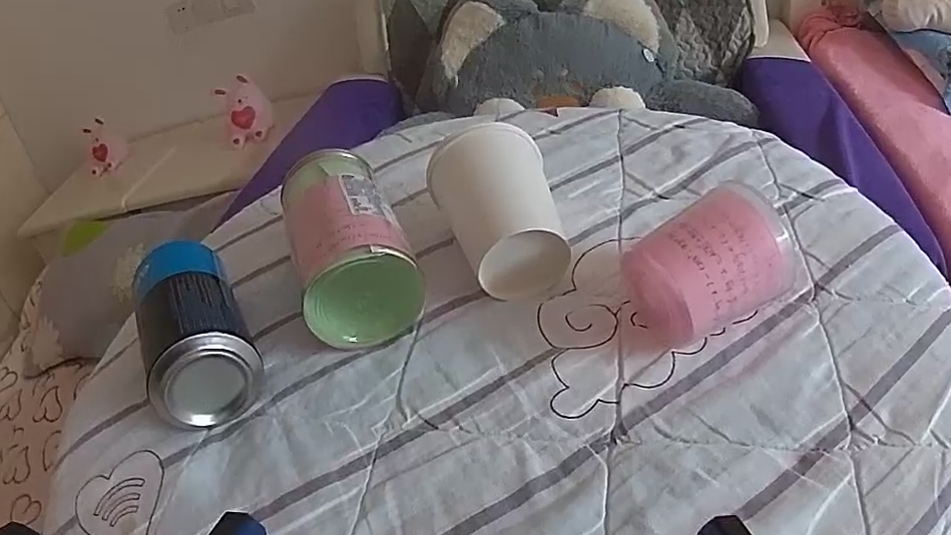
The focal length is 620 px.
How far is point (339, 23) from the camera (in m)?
1.238
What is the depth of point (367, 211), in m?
0.333
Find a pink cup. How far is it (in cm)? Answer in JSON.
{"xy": [711, 270], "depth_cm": 26.5}
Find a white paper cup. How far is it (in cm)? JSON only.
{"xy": [502, 210], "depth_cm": 32.5}
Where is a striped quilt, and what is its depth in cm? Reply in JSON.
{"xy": [539, 527], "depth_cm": 24.7}
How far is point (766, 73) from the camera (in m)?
0.831
